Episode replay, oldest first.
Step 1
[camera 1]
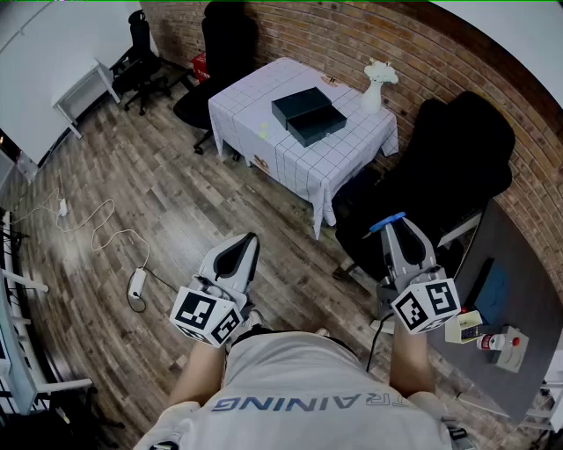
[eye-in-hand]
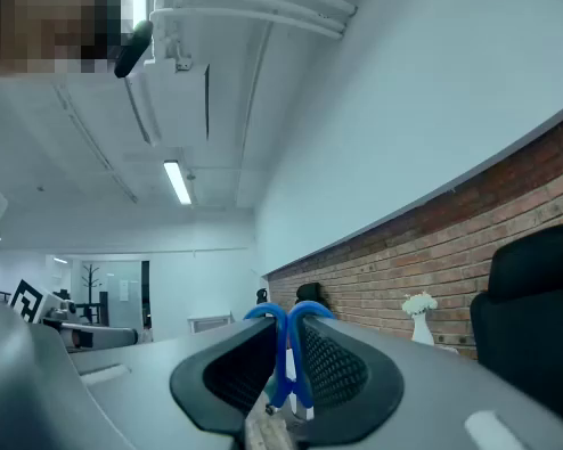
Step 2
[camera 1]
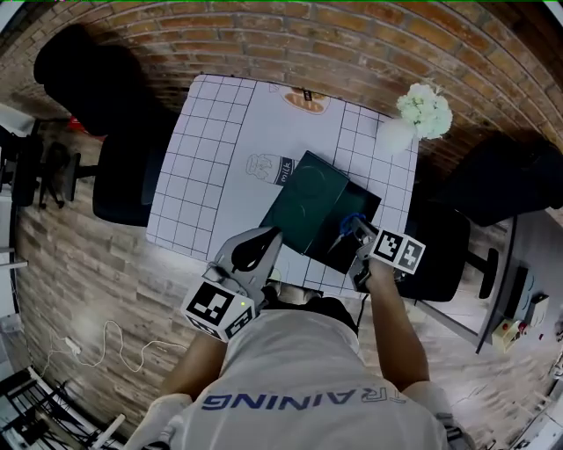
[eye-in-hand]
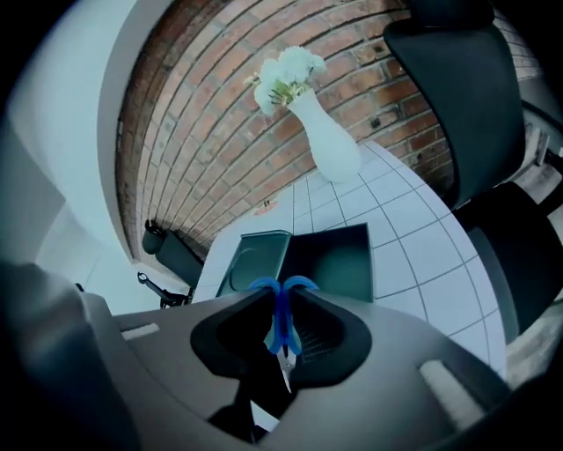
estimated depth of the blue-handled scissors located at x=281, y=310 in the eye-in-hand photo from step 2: 0.1 m
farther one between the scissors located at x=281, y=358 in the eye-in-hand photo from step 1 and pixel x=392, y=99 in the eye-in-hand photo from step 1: Pixel x=392, y=99 in the eye-in-hand photo from step 1
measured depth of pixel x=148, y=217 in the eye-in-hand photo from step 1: 3.6 m
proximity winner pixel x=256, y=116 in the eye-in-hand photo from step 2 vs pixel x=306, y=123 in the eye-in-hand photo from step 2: Pixel x=306, y=123 in the eye-in-hand photo from step 2
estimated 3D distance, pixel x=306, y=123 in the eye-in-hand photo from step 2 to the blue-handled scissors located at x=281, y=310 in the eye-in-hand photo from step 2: 0.3 m
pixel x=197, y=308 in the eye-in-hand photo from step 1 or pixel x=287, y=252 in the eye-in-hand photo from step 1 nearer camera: Pixel x=287, y=252 in the eye-in-hand photo from step 1
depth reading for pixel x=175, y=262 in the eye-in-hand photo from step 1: 3.5 m
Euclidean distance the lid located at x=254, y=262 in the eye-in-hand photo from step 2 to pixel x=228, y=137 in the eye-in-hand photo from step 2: 0.4 m
